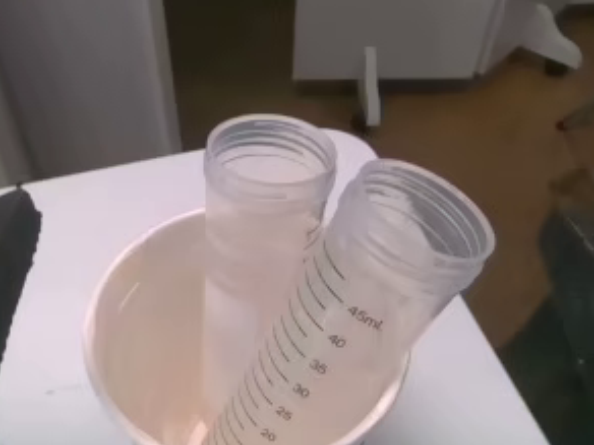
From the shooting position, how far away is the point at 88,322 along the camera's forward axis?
0.500 ft

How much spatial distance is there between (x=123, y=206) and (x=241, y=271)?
153 millimetres

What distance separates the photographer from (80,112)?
1.010m

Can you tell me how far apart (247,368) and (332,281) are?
0.034 m

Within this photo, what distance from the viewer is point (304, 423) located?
0.471ft

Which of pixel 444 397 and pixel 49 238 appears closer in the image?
pixel 444 397

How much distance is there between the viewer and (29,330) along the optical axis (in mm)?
250

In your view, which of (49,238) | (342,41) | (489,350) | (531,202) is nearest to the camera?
(489,350)

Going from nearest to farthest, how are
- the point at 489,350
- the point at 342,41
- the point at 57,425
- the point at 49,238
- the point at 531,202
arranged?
the point at 57,425
the point at 489,350
the point at 49,238
the point at 531,202
the point at 342,41

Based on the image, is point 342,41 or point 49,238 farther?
point 342,41

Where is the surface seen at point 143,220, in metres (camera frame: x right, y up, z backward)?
(-0.069, 0.001, -0.291)

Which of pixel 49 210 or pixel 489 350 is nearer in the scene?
pixel 489 350

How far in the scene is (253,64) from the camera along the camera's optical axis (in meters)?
1.552

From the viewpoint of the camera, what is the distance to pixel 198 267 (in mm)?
181

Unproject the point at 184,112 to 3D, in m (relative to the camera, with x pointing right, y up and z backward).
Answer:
(-0.248, 0.238, -1.430)

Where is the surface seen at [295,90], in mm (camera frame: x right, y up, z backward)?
(-6, 294, -1493)

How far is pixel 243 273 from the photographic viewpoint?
0.524 ft

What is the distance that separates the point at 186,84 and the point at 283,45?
0.267 meters

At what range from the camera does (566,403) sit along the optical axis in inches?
33.74

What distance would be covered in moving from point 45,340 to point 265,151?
5.58 inches

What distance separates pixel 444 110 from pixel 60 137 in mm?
789

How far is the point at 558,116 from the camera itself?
141.7cm

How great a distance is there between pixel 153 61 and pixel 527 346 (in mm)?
649
